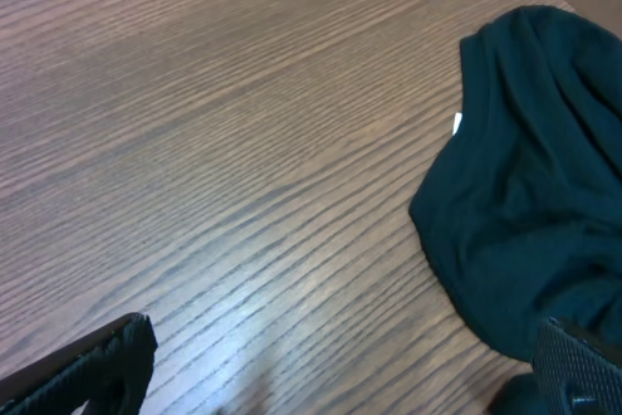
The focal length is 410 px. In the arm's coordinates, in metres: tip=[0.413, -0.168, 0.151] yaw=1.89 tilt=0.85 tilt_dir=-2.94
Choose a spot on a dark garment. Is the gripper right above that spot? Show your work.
Dark garment: pixel (579, 205)
Spot straight below the gripper: (310, 353)
Error right in the image ≈ 0.178 m
Error up in the image ≈ 0.092 m
Image right, in the arm's axes = (cos(yaw), sin(yaw)) = (cos(1.89), sin(1.89)) = (-0.314, 0.949)
Image up, in the arm's axes = (-sin(yaw), cos(yaw)) = (-0.949, -0.314)
Move = error right · image right + error up · image up = 0.178 · (-0.314, 0.949) + 0.092 · (-0.949, -0.314) = (-0.143, 0.140) m
Goal = tip + move = (0.413, -0.168) + (-0.143, 0.140) = (0.270, -0.028) m
Length of the move = √((-0.143)² + 0.140²) = 0.200 m
Lined up (within 0.02 m)? 0.200 ≥ 0.02, so no
